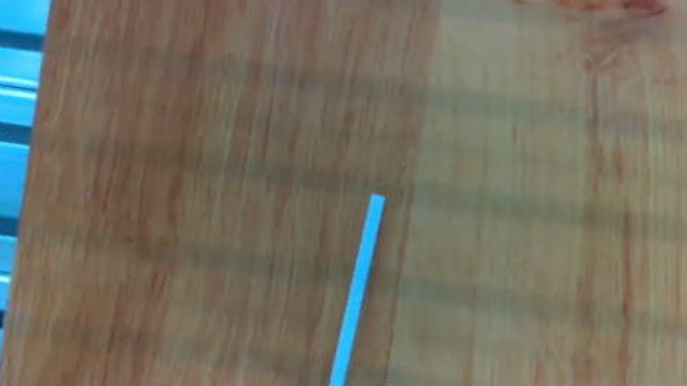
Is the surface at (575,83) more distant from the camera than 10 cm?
yes
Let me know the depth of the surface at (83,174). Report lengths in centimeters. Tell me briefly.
Looks like 28.5 cm.
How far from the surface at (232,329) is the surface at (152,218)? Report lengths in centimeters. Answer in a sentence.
My estimate is 5.8 cm.
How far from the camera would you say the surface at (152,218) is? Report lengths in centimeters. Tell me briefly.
Close to 28.3 cm.
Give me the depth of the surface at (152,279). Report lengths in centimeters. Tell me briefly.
Around 28.2 cm.
